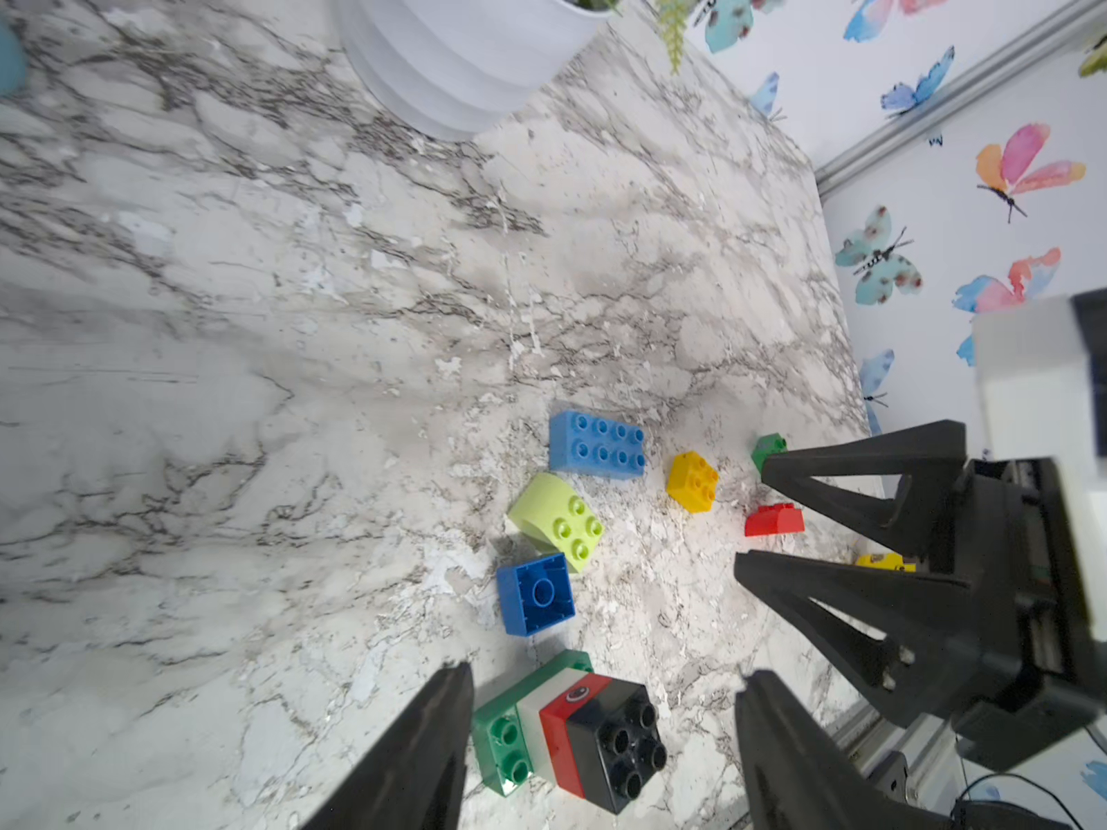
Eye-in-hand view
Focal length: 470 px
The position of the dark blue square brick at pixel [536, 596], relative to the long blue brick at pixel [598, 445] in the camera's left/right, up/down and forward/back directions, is 33 millimeters to the left, 73 millimeters down and 42 millimeters back.
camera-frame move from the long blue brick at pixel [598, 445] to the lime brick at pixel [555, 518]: 23 millimeters to the left, 36 millimeters down and 31 millimeters back
